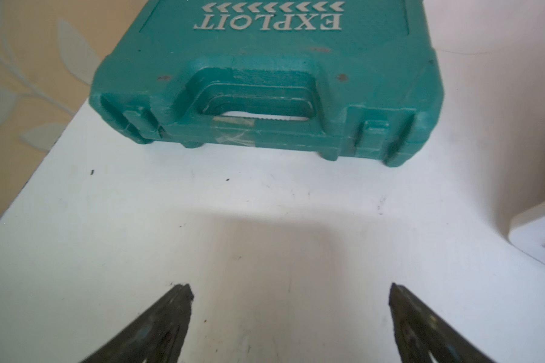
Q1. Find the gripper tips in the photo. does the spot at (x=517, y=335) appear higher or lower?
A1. lower

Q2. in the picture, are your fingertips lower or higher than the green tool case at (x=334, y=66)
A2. lower

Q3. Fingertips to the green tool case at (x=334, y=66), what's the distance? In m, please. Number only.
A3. 0.130

